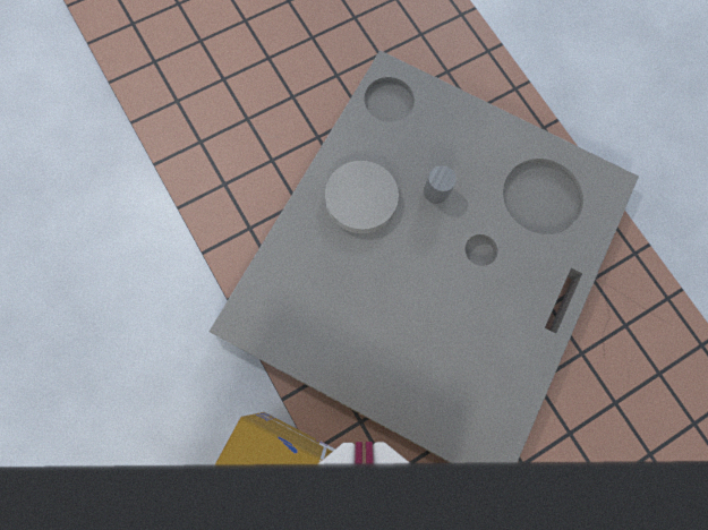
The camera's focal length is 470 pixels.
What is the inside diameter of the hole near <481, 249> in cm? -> 1.8 cm
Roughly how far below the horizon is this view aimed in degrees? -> 74°
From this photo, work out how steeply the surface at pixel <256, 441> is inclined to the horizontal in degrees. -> 0°
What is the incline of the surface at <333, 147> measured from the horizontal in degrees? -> 0°
